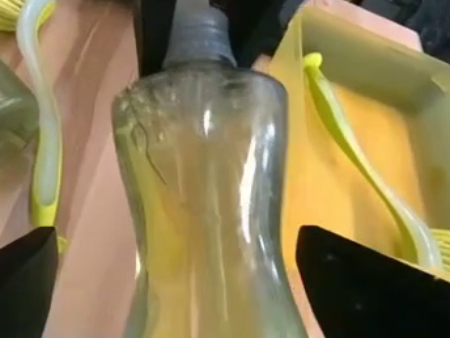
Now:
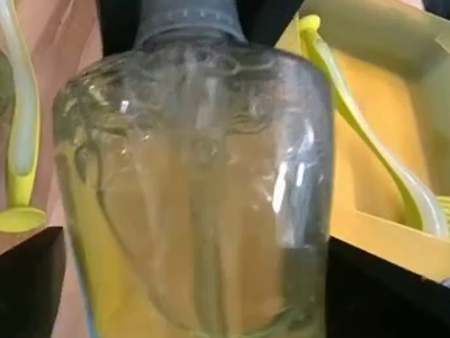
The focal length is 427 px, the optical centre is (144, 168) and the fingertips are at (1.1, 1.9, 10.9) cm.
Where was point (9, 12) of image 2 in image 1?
[33, 49]
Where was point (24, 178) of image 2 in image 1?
[47, 208]
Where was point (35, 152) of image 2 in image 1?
[58, 181]
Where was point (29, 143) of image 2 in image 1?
[53, 172]
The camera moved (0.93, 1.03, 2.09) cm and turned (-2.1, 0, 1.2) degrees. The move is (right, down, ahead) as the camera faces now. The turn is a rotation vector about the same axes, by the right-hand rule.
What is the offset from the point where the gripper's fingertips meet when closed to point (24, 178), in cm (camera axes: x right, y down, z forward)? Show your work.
In image 1: (47, 208)
Lens distortion: small
With the camera's turn undone = (47, 208) rotated by (2.1, 0, -1.2) degrees = (48, 194)
Parallax in x = 48 - 24 = 24 px
Pixels from centre = 48 - 144 = -96 px
Depth = (focal length * move right - pixels from centre * move ahead) / parallax = (427 * 0.93 - (-96) * 2.09) / 24 = (397.11 - (-200.64)) / 24 = 597.75 / 24 = 24.9 cm
Right of the camera = (x - centre x) * depth / focal length = (24 - 144) * 24.9 / 427 = -7.0 cm
Down from the camera = (y - centre y) * depth / focal length = (178 - 168) * 24.9 / 427 = 0.6 cm
From the fingertips = (right, down, depth) - fingertips = (-7.0, 0.6, 24.9) - (1.1, 1.9, 10.9) = (-8.1, -1.3, 14.0) cm
Between the fingers? no
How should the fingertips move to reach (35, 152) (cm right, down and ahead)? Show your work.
In image 1: (58, 181)
Lens distortion: small
With the camera's turn undone = (58, 181) rotated by (2.1, 0, -1.2) degrees = (58, 167)
Parallax in x = 58 - 35 = 23 px
Pixels from centre = 58 - 144 = -86 px
Depth = (focal length * move right - pixels from centre * move ahead) / parallax = (427 * 0.93 - (-86) * 2.09) / 23 = (397.11 - (-179.74)) / 23 = 576.85 / 23 = 25.1 cm
Right of the camera = (x - centre x) * depth / focal length = (35 - 144) * 25.1 / 427 = -6.4 cm
Down from the camera = (y - centre y) * depth / focal length = (152 - 168) * 25.1 / 427 = -0.9 cm
From the fingertips = (right, down, depth) - fingertips = (-6.4, -0.9, 25.1) - (1.1, 1.9, 10.9) = (-7.5, -2.8, 14.2) cm
Between the fingers? no
